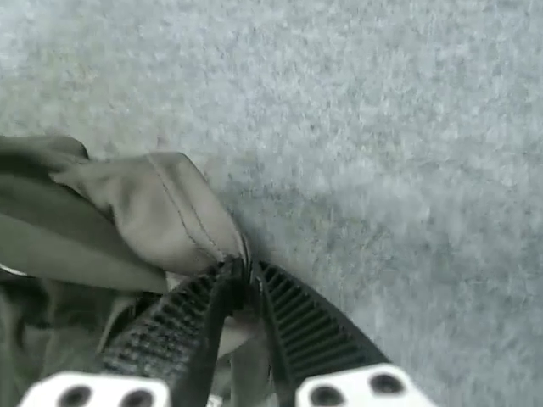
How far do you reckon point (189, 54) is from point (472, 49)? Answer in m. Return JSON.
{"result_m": 0.163}
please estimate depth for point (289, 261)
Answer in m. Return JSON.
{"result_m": 0.205}
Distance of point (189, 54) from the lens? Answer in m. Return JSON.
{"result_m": 0.243}
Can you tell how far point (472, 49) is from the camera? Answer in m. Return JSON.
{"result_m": 0.208}
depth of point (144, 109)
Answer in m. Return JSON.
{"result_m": 0.242}
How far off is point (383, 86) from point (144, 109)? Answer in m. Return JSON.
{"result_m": 0.144}
